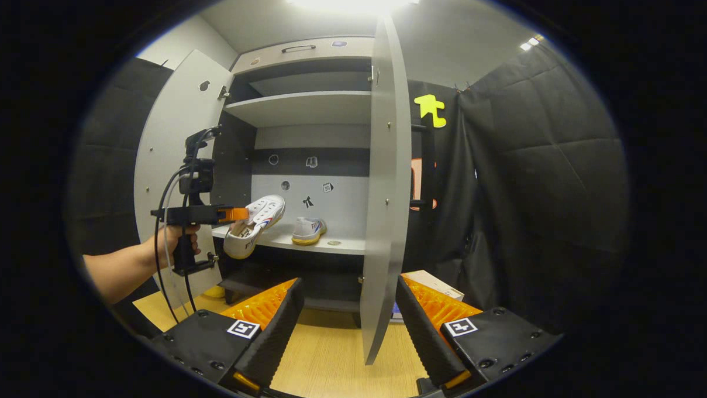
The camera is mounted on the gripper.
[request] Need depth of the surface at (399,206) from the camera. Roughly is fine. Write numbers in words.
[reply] Seventeen centimetres.
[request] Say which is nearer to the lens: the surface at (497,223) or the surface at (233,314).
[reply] The surface at (233,314).
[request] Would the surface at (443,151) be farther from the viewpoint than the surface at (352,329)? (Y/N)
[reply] Y.
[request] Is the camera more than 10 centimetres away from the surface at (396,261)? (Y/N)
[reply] Y.
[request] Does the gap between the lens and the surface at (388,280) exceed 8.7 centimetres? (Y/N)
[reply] Y.
